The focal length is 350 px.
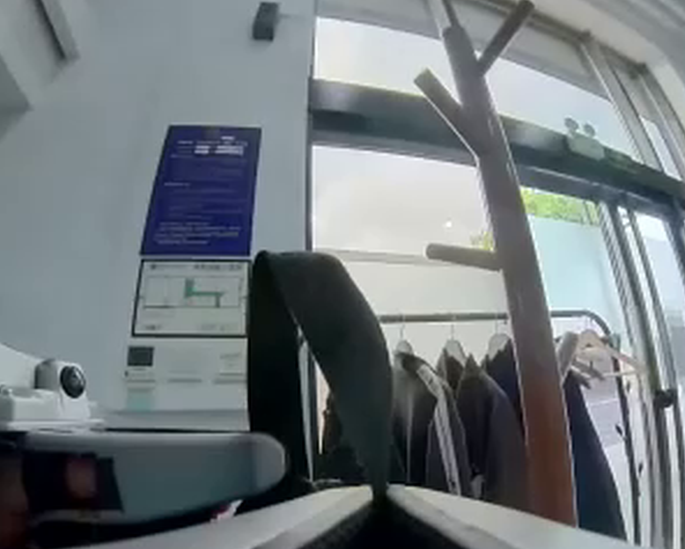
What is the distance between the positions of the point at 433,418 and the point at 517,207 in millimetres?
486

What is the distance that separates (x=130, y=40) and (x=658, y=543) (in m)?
3.338

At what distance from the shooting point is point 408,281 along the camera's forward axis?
4.529ft

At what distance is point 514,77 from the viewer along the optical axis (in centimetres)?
219.9

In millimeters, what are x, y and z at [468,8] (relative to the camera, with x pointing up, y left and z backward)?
(2264, -978, -2488)

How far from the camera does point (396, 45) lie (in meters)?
2.019

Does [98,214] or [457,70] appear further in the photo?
[98,214]

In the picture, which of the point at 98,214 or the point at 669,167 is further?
the point at 669,167

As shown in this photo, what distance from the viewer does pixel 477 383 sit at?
0.717m

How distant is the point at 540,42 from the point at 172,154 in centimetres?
323.2

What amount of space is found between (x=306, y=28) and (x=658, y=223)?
2.450m

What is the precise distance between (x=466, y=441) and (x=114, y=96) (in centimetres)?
148.7

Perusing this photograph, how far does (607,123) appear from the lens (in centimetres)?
228.8

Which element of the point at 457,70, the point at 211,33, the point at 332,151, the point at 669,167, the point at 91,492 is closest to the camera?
the point at 91,492

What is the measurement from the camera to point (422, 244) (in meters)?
1.468

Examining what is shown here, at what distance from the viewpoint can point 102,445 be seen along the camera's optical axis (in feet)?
0.338

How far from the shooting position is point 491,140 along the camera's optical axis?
298 mm

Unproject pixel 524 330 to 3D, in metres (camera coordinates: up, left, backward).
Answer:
(-0.040, -0.137, -0.240)

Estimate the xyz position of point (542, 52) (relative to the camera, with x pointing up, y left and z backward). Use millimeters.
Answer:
(1996, -1664, -2531)

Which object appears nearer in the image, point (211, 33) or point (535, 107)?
point (211, 33)

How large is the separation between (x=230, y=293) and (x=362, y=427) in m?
0.839

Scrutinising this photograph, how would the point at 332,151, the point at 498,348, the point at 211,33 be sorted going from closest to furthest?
the point at 498,348 < the point at 211,33 < the point at 332,151

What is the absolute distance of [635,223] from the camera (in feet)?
5.594
